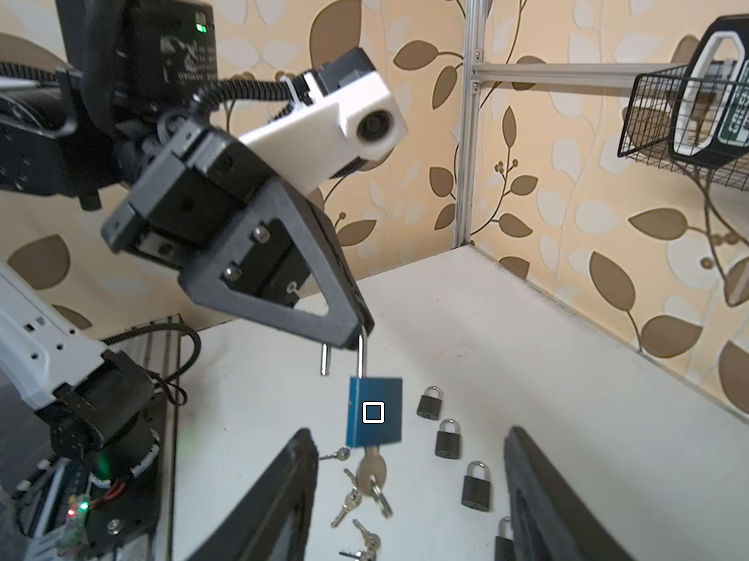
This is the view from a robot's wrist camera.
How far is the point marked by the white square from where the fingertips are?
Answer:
~4 cm
